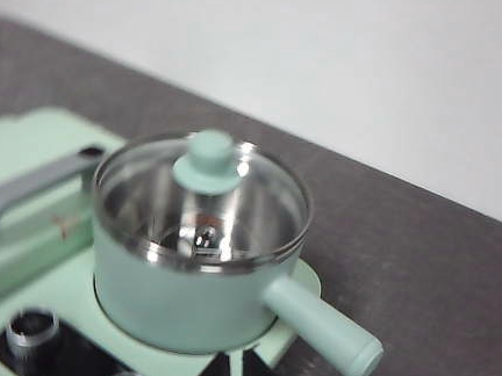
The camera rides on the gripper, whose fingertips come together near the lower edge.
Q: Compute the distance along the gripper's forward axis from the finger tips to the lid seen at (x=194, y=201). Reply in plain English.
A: Moving straight along its axis, the tool tip reaches the level of the lid seen at (x=194, y=201) after 10.2 in.
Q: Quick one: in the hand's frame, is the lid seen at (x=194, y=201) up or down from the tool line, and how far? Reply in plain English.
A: The up/down move of the end effector in its own frame that lines it up with the lid seen at (x=194, y=201) is 1.4 in down.
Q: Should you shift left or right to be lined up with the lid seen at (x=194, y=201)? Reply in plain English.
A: Compared with the jaws, the lid seen at (x=194, y=201) is off to the left.
